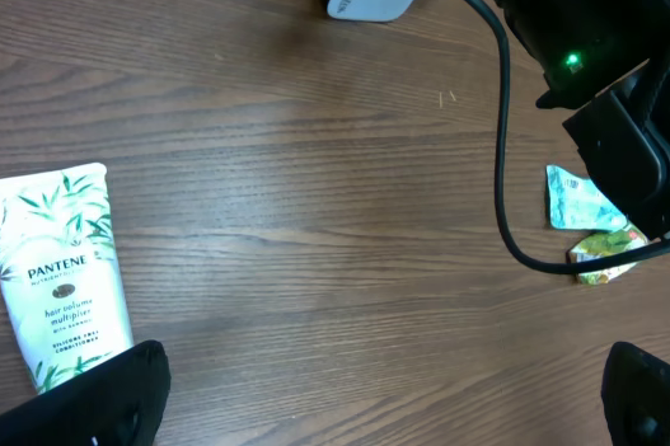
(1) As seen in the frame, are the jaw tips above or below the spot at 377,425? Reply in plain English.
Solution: The jaw tips appear above the spot at 377,425 in the frame.
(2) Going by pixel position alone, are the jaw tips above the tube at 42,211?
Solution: No.
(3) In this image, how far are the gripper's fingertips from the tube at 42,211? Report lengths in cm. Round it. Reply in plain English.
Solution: It's 28 centimeters.
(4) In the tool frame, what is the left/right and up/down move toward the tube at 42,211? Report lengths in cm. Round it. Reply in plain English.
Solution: It's 22 centimeters left and 4 centimeters down.
